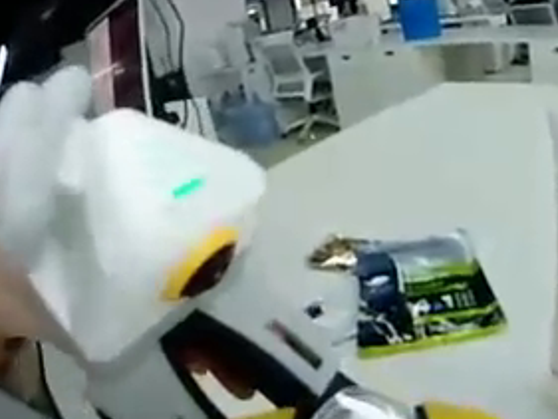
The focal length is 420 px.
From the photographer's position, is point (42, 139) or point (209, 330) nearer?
point (42, 139)

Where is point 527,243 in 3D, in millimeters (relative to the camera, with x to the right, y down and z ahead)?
(234, 32, 345)

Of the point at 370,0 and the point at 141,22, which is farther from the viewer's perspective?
the point at 370,0

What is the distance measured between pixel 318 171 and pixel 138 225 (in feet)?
1.938

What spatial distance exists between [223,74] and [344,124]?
179.4 centimetres

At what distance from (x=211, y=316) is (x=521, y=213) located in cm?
37.4

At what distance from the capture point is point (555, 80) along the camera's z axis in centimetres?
181.8

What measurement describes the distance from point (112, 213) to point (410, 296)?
0.290 metres

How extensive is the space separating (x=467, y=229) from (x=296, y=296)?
0.618ft

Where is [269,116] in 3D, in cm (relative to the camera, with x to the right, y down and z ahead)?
(-10.2, -81.6, 360.6)

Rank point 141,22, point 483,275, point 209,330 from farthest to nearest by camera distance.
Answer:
point 141,22 > point 483,275 > point 209,330

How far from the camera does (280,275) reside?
427mm

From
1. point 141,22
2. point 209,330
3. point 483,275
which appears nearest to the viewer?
point 209,330

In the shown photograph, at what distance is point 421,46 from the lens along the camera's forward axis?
2.497 metres

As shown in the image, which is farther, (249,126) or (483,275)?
(249,126)

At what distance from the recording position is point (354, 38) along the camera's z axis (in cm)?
302.4

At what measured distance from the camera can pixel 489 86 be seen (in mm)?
963

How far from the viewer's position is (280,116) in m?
3.706

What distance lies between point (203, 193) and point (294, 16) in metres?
5.749

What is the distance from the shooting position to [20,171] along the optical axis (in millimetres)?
84

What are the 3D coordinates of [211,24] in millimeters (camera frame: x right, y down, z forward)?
(-839, -2081, 4393)

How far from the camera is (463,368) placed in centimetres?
24.9

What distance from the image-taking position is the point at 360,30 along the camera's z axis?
9.831 ft
